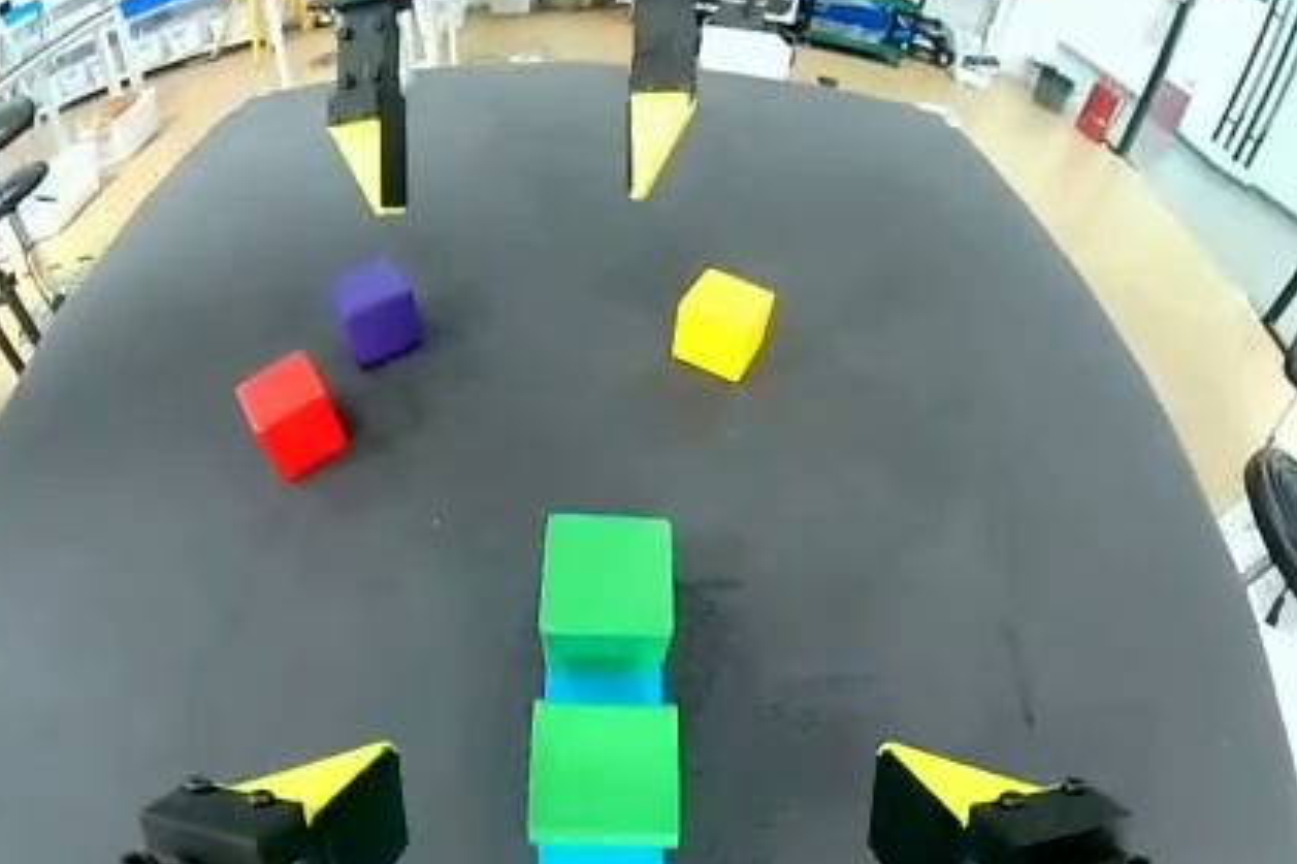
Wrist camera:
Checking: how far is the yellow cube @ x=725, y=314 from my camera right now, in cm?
25 cm
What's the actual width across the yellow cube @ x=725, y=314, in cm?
3 cm
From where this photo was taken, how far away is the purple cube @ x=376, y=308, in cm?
23 cm
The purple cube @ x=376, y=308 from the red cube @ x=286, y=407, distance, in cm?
6 cm
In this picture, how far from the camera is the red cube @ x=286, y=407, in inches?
8 in
